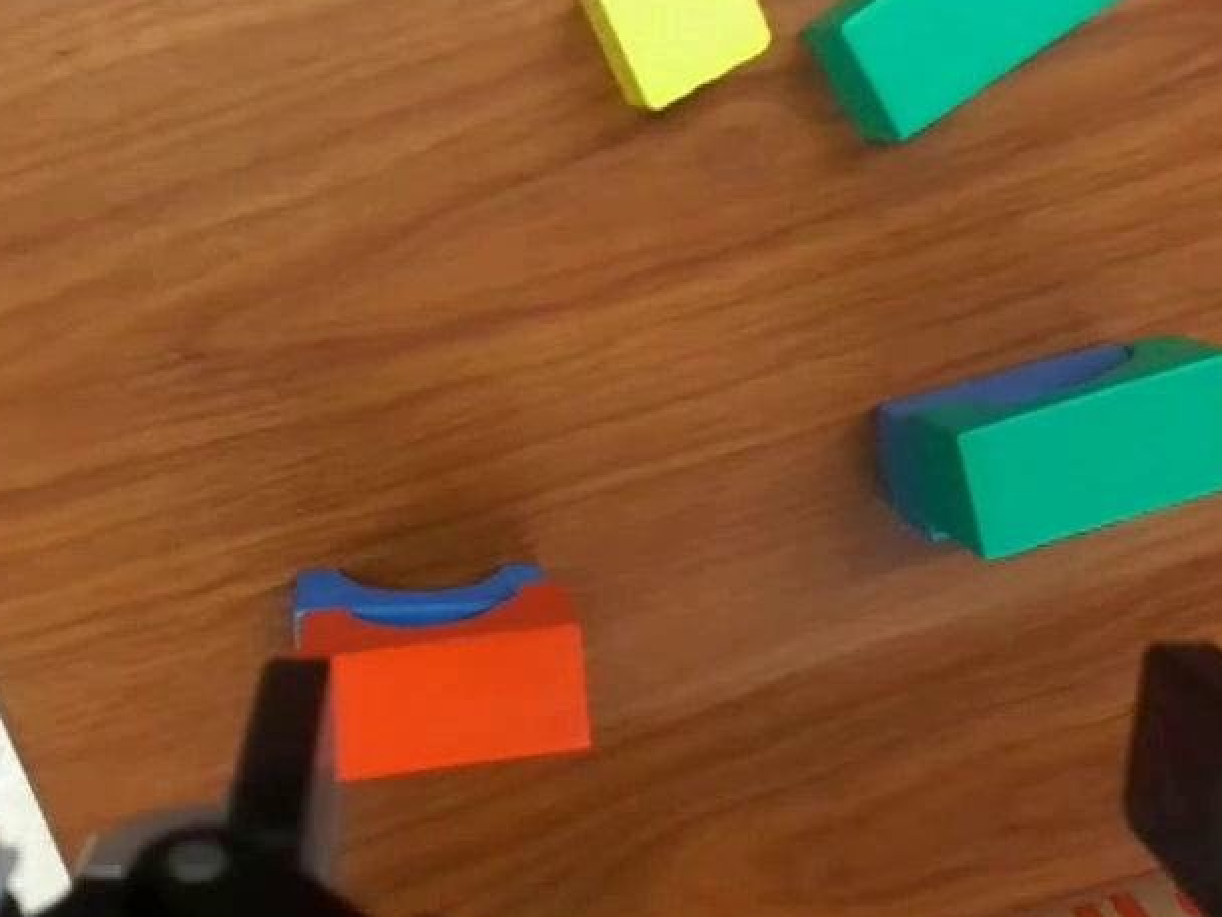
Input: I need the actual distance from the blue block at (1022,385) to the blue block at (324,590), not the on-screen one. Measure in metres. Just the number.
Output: 0.170
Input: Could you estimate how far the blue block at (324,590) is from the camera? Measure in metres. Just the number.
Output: 0.353
